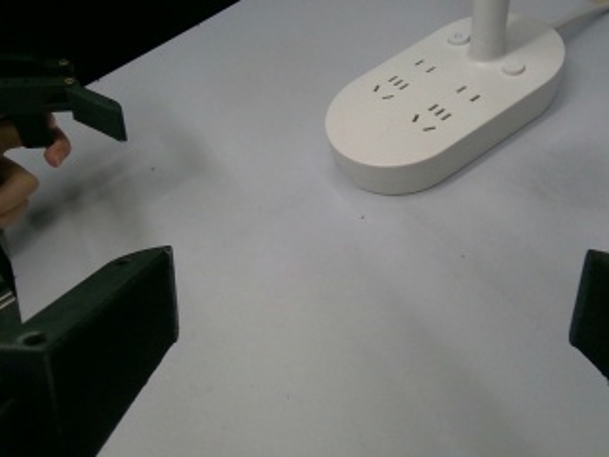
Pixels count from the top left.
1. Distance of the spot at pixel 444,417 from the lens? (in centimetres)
Depth: 19.6 cm.
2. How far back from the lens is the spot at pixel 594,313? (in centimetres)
That's 8.1 cm.
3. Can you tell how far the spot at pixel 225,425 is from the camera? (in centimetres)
Around 22.5 cm.
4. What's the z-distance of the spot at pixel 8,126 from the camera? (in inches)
Close to 11.7 in.
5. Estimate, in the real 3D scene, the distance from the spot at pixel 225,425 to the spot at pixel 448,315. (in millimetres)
Straight line: 135 mm.
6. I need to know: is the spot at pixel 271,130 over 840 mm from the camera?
No
